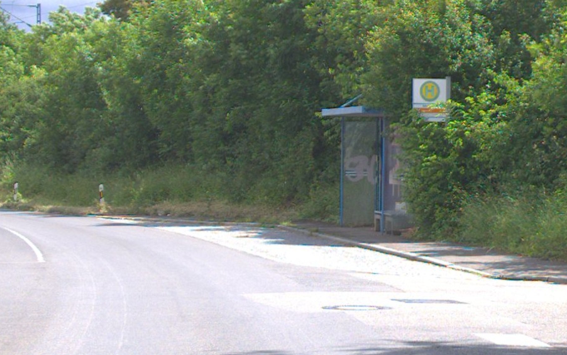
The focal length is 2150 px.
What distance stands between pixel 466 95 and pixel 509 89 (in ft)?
3.15

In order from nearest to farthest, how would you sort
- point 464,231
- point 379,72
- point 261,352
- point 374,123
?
point 261,352 → point 464,231 → point 374,123 → point 379,72

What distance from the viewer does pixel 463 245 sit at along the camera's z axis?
4162cm

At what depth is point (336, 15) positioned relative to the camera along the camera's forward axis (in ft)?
186

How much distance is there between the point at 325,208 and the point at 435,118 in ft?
49.1

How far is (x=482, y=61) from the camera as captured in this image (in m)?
45.8

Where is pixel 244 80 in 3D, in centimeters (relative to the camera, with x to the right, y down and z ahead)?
(-115, -286, 6376)

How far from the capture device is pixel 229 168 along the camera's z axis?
2881 inches

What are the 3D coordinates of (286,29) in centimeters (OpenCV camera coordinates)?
(9, -424, 6217)

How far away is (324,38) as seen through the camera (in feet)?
200

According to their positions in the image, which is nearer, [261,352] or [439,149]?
[261,352]

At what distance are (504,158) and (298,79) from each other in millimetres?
18267

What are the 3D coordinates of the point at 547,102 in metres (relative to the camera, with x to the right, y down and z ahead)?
(5.32, -1.51, 43.24)

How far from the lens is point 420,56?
46.2 meters

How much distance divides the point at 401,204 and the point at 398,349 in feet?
113

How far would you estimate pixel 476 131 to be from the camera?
4495 centimetres

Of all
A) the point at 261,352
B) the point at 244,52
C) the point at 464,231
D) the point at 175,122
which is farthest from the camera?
the point at 175,122

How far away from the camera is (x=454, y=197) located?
45.0 meters

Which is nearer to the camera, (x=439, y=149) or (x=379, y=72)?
(x=439, y=149)

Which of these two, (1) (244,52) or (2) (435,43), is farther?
(1) (244,52)

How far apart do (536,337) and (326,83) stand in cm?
4242

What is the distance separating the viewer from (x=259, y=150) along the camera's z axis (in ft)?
223

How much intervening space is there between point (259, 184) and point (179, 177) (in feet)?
25.5
